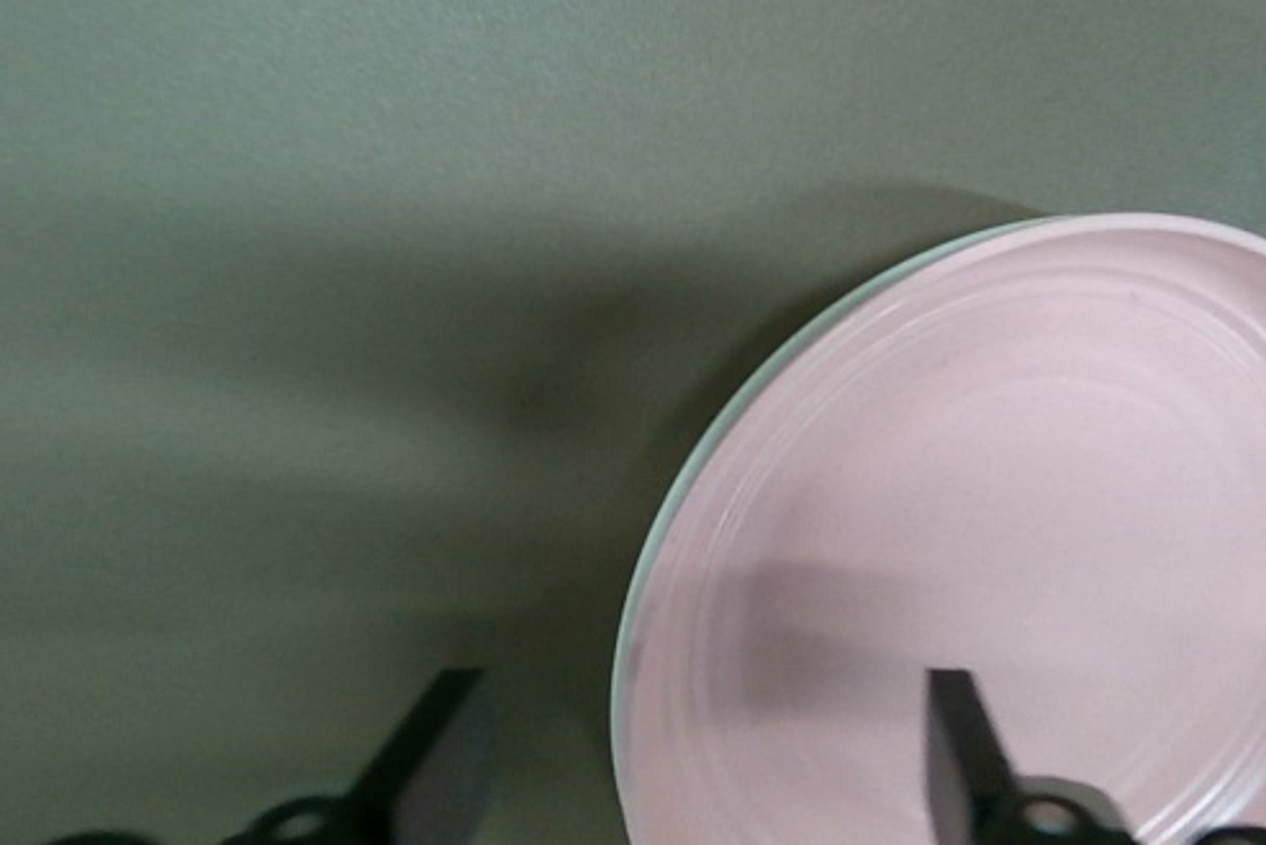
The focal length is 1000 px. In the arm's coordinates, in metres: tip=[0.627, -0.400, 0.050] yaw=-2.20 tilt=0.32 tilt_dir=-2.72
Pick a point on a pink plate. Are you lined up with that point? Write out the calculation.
Pink plate: at (1095, 532)
Where the gripper would land: (663, 599)
Offset right in the image: about 0.108 m
Offset up in the image: about -0.007 m, after correcting for the viewing angle (in raw pixels, the point is above the landing spot)
Image right, in the arm's axes = (cos(yaw), sin(yaw)) = (cos(-2.20), sin(-2.20)) = (-0.589, -0.808)
Image up, in the arm's axes = (-sin(yaw), cos(yaw)) = (0.808, -0.589)
Move = offset right * image right + offset up * image up = 0.108 * (-0.589, -0.808) + (-0.007) * (0.808, -0.589) = (-0.069, -0.083) m
New position = tip + move = (0.627, -0.400) + (-0.069, -0.083) = (0.558, -0.483) m
Length of the move = sqrt((-0.069)^2 + (-0.083)^2) = 0.108 m
Lined up (within 0.02 m)? 0.108 >= 0.02, so no
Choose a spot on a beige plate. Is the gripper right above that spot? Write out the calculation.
Beige plate: at (663, 538)
Where the gripper would land: (663, 599)
Offset right in the image: about 0.002 m
Offset up in the image: about 0.013 m
Image right, in the arm's axes = (cos(yaw), sin(yaw)) = (cos(-2.20), sin(-2.20)) = (-0.589, -0.808)
Image up, in the arm's axes = (-sin(yaw), cos(yaw)) = (0.808, -0.589)
Move = offset right * image right + offset up * image up = 0.002 * (-0.589, -0.808) + 0.013 * (0.808, -0.589) = (0.009, -0.009) m
New position = tip + move = (0.627, -0.400) + (0.009, -0.009) = (0.636, -0.409) m
Length of the move = sqrt(0.009^2 + (-0.009)^2) = 0.013 m
Lined up (within 0.02 m)? 0.013 < 0.02, so yes
